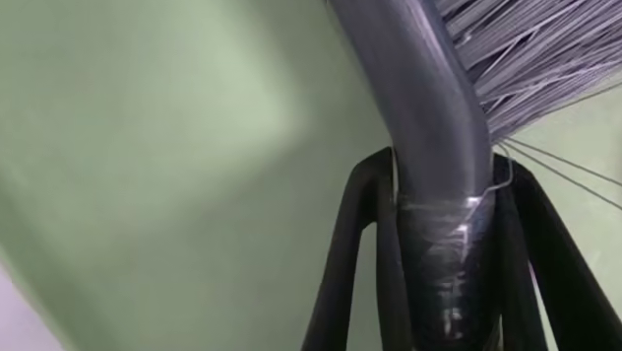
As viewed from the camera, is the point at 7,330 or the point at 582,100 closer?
the point at 582,100

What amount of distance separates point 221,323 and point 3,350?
2.21 inches

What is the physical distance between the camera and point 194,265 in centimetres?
15.5

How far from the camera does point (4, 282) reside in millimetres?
163

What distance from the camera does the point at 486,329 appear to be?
107 millimetres

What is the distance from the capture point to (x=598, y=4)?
0.378 feet

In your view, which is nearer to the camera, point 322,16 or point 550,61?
point 550,61

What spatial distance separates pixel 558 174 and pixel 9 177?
0.13 metres

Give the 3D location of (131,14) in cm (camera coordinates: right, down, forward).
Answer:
(-4.0, -3.6, 14.8)

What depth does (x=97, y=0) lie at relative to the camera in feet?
0.49

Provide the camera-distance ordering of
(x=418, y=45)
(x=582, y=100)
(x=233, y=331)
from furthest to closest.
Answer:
1. (x=233, y=331)
2. (x=582, y=100)
3. (x=418, y=45)

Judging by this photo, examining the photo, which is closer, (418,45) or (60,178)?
(418,45)

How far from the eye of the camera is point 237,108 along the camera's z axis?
14.9 cm

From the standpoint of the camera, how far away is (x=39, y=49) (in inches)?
5.98

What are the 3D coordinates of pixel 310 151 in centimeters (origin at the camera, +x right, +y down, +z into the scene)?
(0.0, -0.5, 14.8)

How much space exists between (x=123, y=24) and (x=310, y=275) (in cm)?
7.1

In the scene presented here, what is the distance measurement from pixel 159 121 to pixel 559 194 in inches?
3.68

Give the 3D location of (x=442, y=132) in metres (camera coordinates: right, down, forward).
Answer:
(0.021, -0.007, 0.101)

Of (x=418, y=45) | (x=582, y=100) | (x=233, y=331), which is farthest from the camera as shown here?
(x=233, y=331)

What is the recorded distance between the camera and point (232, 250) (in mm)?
154

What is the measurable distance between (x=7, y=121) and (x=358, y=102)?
0.267 ft

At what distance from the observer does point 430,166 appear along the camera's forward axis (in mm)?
103

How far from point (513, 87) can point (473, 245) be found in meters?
0.03
